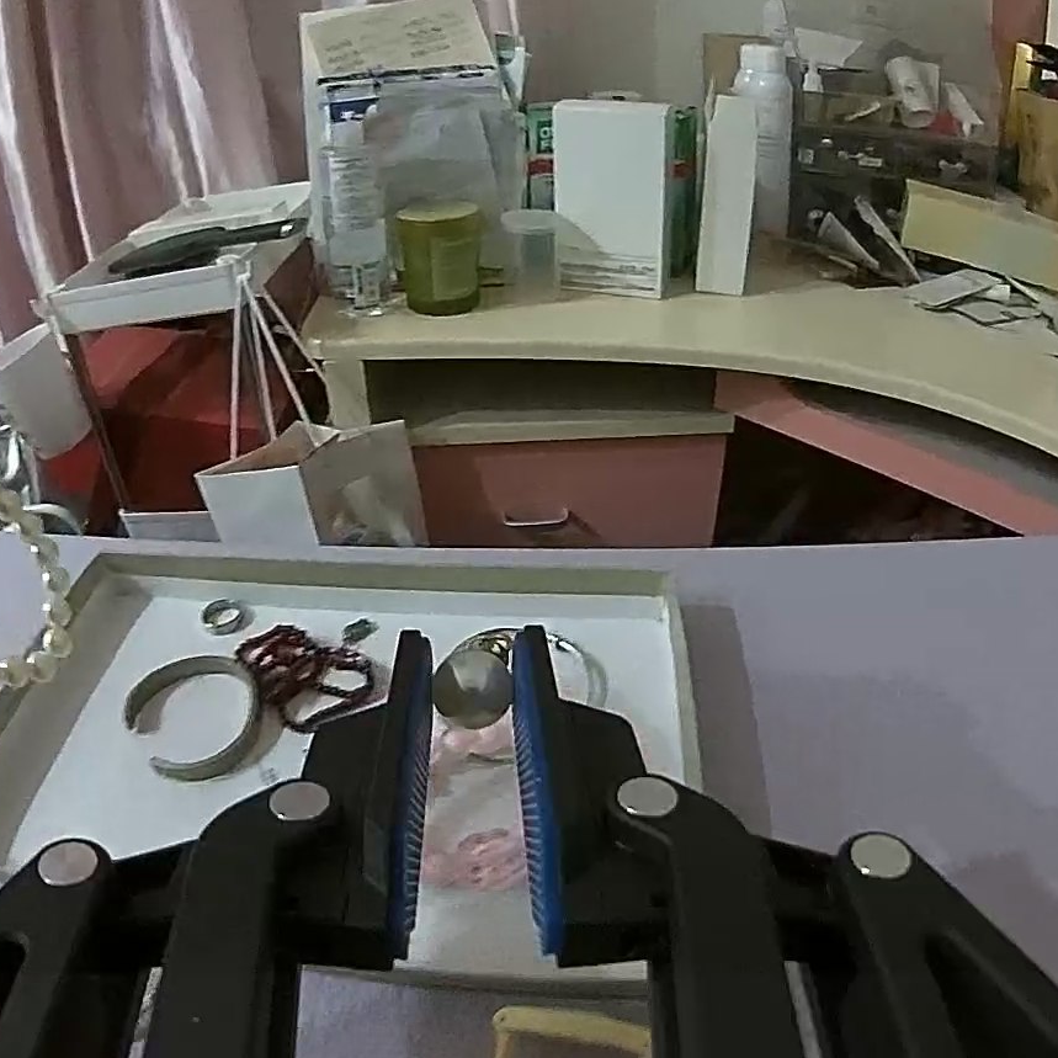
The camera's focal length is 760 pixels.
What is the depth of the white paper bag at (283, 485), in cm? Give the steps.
True size: about 20.2 cm
Endpoints: (201, 489), (417, 480)
Size in pixels = sqrt((417 - 201)^2 + (489 - 480)^2) = 216 px
Distance from the camera = focal length * true size / size in pixels = 760 * 20.2 / 216 = 71.1 cm
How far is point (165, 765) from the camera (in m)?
0.284
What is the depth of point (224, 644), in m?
0.353
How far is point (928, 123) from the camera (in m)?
0.775
